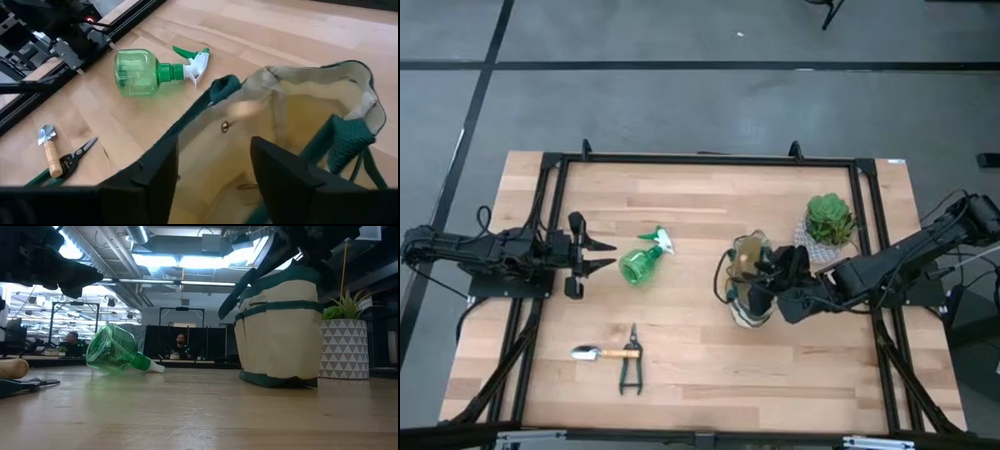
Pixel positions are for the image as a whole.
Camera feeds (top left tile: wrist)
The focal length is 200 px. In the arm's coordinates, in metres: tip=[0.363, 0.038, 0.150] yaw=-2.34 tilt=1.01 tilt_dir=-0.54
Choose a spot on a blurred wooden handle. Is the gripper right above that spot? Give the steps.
Blurred wooden handle: at (245, 109)
Where the gripper would land: (253, 201)
Error right in the image ~ 0.015 m (measured parallel to the ground, though from here the point appears left of the landing spot)
Error up in the image ~ 0.048 m
Image right, in the arm's axes = (cos(yaw), sin(yaw)) = (cos(-2.34), sin(-2.34)) = (-0.696, -0.718)
Image up, in the arm's axes = (-sin(yaw), cos(yaw)) = (0.718, -0.696)
Move = error right * image right + error up * image up = 0.015 * (-0.696, -0.718) + 0.048 * (0.718, -0.696) = (0.024, -0.044) m
Goal = tip + move = (0.363, 0.038) + (0.024, -0.044) = (0.387, -0.006) m
Distance to move = sqrt(0.024**2 + (-0.044)**2) = 0.050 m
Lined up (within 0.02 m)? 0.050 >= 0.02, so no
